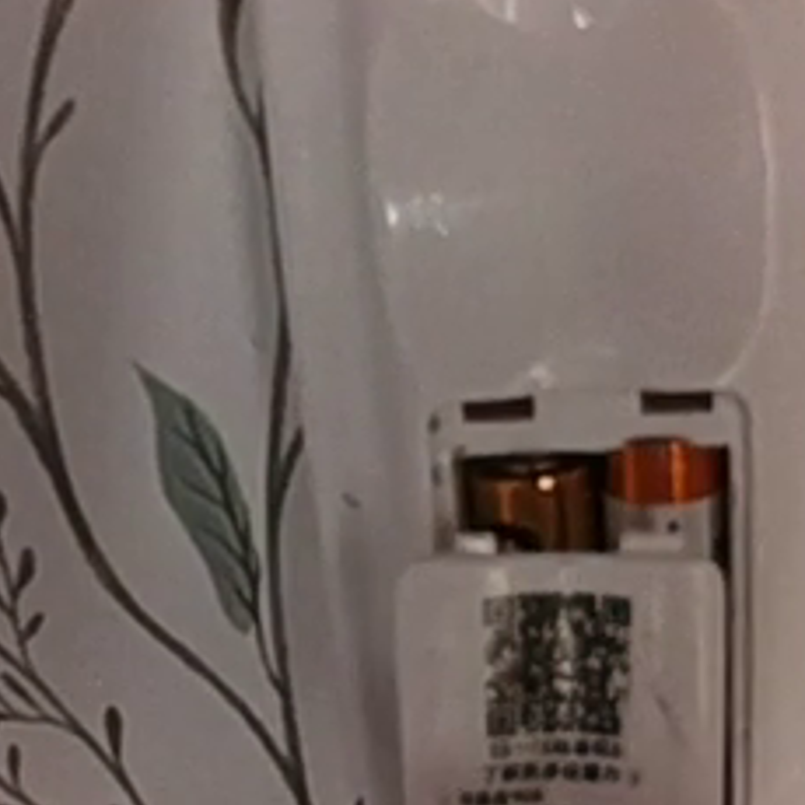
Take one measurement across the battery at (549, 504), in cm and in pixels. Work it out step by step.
Physical size ≈ 1.0 cm
Opposite edges: (463, 504), (600, 504)
Size in pixels = 600 - 463 = 137 px
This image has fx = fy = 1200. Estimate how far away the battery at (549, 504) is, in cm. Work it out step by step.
Distance = focal length * physical size / size in pixels = 1200 * 1.0 / 137 = 8.8 cm
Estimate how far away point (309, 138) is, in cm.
10.3
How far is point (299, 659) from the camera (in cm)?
12.3
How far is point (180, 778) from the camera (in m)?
0.129
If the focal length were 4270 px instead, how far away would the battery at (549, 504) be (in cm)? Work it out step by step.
Distance = focal length * physical size / size in pixels = 4270 * 1.0 / 137 = 31.2 cm
